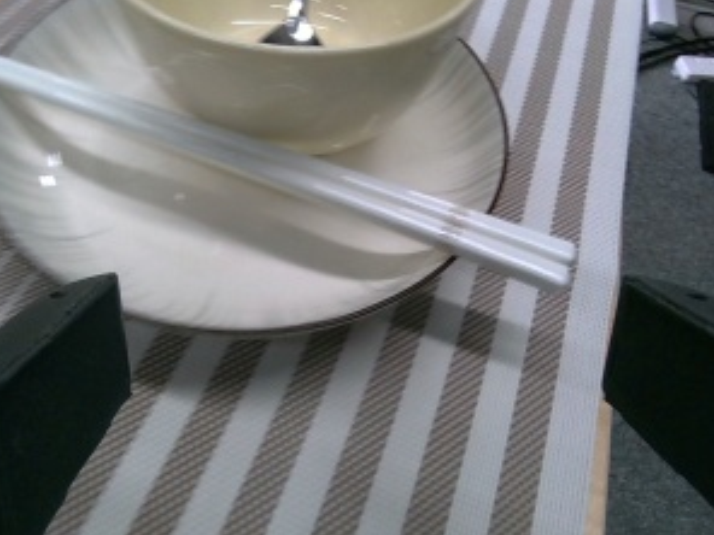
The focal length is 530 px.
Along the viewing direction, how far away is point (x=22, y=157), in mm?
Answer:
168 millimeters
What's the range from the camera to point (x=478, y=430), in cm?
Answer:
16.2 centimeters
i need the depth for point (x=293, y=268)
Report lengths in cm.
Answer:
17.5 centimeters
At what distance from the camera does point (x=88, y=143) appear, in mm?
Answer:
189 millimeters
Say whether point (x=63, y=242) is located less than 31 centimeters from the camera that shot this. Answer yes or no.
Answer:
yes
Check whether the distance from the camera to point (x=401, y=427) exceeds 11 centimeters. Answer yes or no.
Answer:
yes
